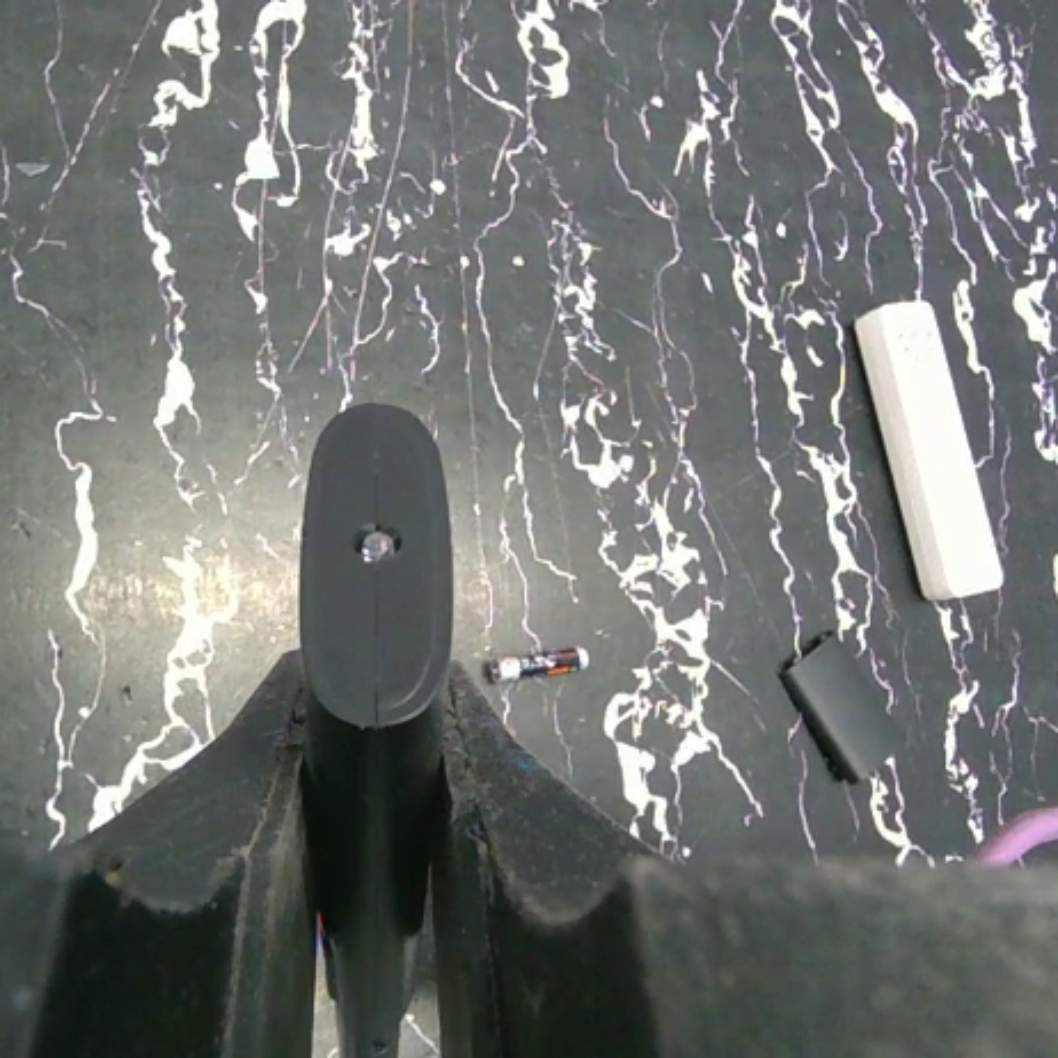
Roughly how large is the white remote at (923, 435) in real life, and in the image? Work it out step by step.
Physical size ~ 14.9 cm
Opposite edges: (890, 306), (966, 596)
Apparent size = sqrt((966 - 890)**2 + (596 - 306)**2) = 300 px
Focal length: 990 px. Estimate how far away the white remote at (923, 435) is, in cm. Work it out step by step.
Depth = focal length * physical size / apparent size = 990 * 14.9 / 300 = 49.2 cm
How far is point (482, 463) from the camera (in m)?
0.428
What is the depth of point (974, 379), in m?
0.533
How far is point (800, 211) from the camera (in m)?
0.510
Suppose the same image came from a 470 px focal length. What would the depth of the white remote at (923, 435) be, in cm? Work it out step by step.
Depth = focal length * physical size / apparent size = 470 * 14.9 / 300 = 23.3 cm
